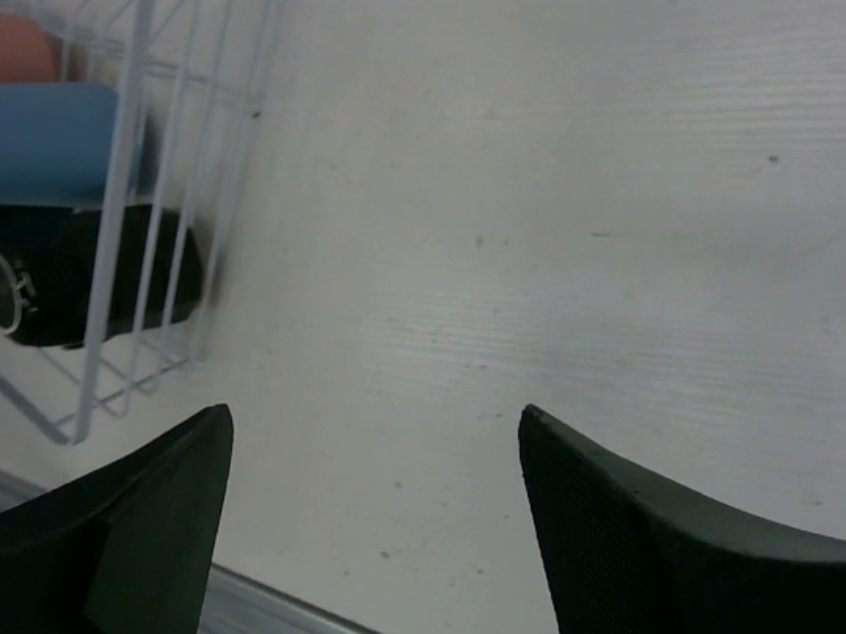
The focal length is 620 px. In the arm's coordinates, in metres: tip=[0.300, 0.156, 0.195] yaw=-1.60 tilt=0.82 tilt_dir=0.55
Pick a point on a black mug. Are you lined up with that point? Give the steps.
Black mug: at (35, 287)
Going straight down, the gripper lands at: (567, 283)
Gap right in the picture: about -0.247 m
Gap up in the picture: about -0.005 m
Picture right, in the arm's axes = (cos(yaw), sin(yaw)) = (cos(-1.60), sin(-1.60)) = (-0.029, -1.000)
Picture up, in the arm's axes = (-sin(yaw), cos(yaw)) = (1.000, -0.029)
Move = gap right * picture right + gap up * picture up = -0.247 * (-0.029, -1.000) + (-0.005) * (1.000, -0.029) = (0.002, 0.247) m
Goal = tip + move = (0.300, 0.156) + (0.002, 0.247) = (0.302, 0.403) m
Length of the move = sqrt(0.002^2 + 0.247^2) = 0.247 m
Lined up (within 0.02 m)? 0.247 >= 0.02, so no
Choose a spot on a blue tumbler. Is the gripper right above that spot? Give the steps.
Blue tumbler: at (3, 143)
Going straight down, the gripper lands at: (567, 283)
Gap right in the picture: about -0.294 m
Gap up in the picture: about 0.071 m
Picture right, in the arm's axes = (cos(yaw), sin(yaw)) = (cos(-1.60), sin(-1.60)) = (-0.029, -1.000)
Picture up, in the arm's axes = (-sin(yaw), cos(yaw)) = (1.000, -0.029)
Move = gap right * picture right + gap up * picture up = -0.294 * (-0.029, -1.000) + 0.071 * (1.000, -0.029) = (0.080, 0.292) m
Goal = tip + move = (0.300, 0.156) + (0.080, 0.292) = (0.380, 0.448) m
Length of the move = sqrt(0.080^2 + 0.292^2) = 0.303 m
Lined up (within 0.02 m)? 0.303 >= 0.02, so no
